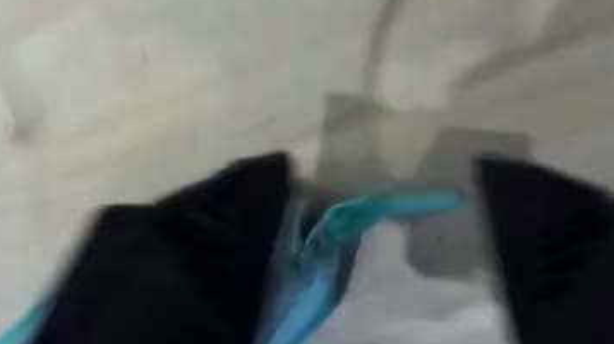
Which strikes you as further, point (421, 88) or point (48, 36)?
point (48, 36)

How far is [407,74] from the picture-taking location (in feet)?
0.820

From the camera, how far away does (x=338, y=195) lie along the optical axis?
0.275 meters

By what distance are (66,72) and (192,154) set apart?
0.239 feet

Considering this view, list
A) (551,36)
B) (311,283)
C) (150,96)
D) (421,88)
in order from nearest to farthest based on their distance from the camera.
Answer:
(551,36) < (421,88) < (311,283) < (150,96)

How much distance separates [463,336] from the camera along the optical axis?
0.272m

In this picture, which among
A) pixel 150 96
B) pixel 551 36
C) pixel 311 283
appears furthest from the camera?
pixel 150 96

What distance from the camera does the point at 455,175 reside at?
0.254 m

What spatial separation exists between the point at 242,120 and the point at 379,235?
79mm

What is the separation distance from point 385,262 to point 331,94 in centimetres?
7.7

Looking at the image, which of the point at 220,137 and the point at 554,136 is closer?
the point at 554,136

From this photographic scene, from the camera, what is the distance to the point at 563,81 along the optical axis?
0.752 ft

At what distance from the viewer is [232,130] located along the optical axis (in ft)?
0.933

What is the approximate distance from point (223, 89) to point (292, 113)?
0.033 m

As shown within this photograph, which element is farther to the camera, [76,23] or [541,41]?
[76,23]

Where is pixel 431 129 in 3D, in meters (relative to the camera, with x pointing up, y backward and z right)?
(0.018, -0.253, 0.051)

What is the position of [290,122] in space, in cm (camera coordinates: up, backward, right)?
(2.2, -27.3, -0.7)

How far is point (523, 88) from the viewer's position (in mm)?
235

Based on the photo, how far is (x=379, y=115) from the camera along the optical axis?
0.848 ft

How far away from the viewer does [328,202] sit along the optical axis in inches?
10.91

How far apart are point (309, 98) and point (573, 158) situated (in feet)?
0.363

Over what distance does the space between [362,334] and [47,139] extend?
0.584 feet

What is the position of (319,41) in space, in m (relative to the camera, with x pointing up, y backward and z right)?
(0.054, -0.259, 0.005)
